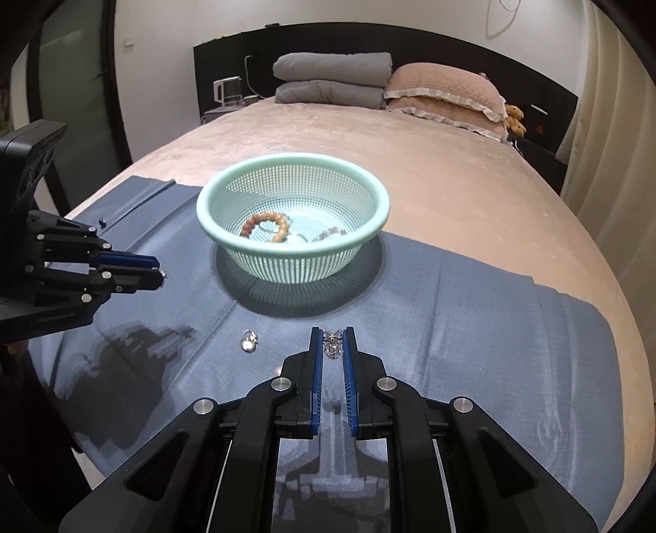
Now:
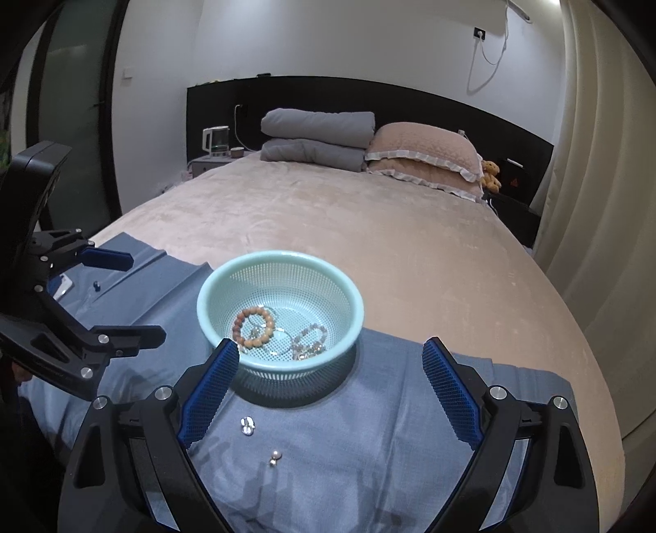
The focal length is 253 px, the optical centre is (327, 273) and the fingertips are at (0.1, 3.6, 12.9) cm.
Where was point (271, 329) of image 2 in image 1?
[284, 232]
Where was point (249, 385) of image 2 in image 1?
[255, 292]
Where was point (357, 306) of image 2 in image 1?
[382, 196]
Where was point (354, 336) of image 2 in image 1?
[379, 222]
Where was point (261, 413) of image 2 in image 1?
[267, 325]
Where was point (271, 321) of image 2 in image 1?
[284, 224]
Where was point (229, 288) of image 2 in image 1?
[236, 193]
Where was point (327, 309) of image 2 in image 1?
[348, 212]
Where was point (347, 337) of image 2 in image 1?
[370, 221]
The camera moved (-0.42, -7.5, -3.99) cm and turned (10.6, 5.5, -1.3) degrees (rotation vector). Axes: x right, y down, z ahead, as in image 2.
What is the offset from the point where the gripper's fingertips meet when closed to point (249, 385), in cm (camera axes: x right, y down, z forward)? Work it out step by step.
Same point in image 1: (255, 292)
Lens distortion: too large to triangulate
Depth ≈ 28.3 cm
Right of the camera ≈ -9.6 cm
Down from the camera ≈ 14.0 cm
Offset = (right, down, depth) - fingertips = (-9.6, 14.0, 28.3) - (0.1, 3.6, 12.9) = (-9.7, 10.4, 15.4) cm
Between the fingers? no
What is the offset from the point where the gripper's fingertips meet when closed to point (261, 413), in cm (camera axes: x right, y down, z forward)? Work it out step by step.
Same point in image 1: (267, 325)
Lens distortion: too large to triangulate
Depth ≈ 25.5 cm
Right of the camera ≈ -7.7 cm
Down from the camera ≈ 16.4 cm
Offset = (right, down, depth) - fingertips = (-7.7, 16.4, 25.5) - (0.1, 3.6, 12.9) = (-7.8, 12.8, 12.6) cm
Between the fingers? no
